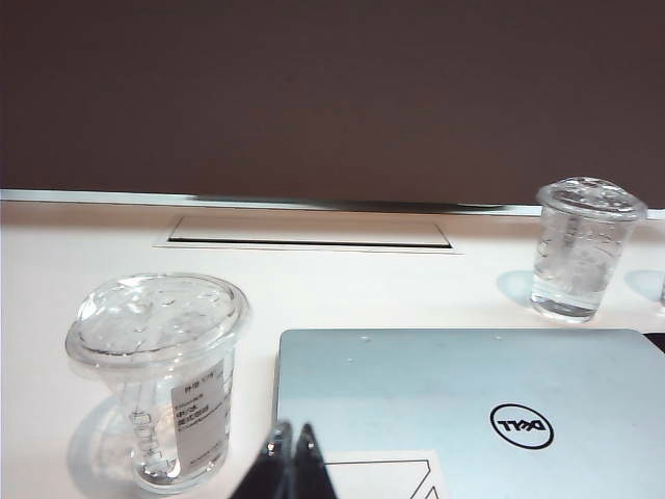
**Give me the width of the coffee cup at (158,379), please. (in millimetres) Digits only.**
84

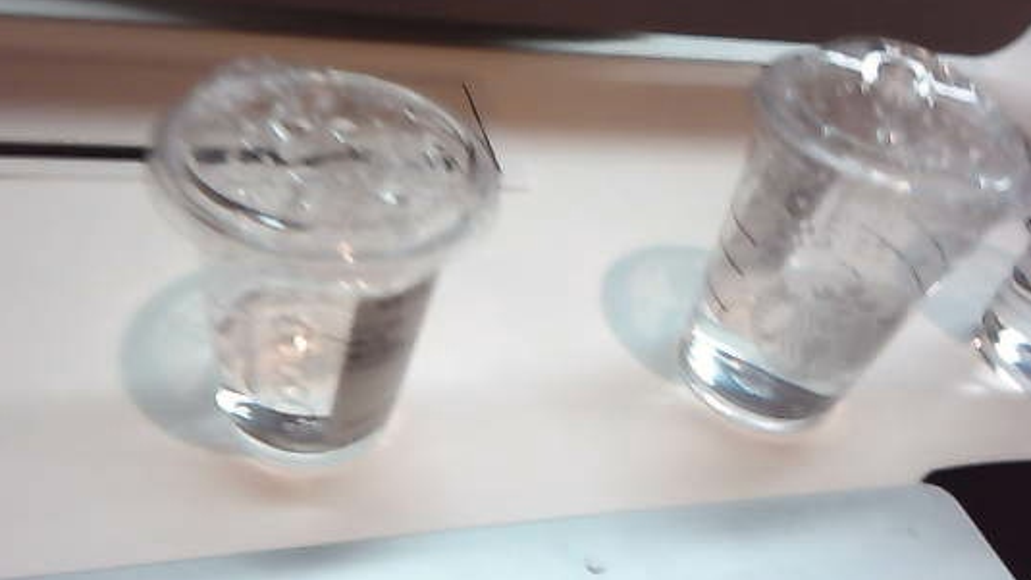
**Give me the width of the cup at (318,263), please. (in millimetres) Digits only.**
81

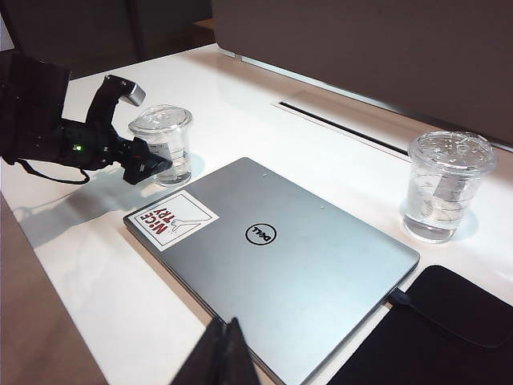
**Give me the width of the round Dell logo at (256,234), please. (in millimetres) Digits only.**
39

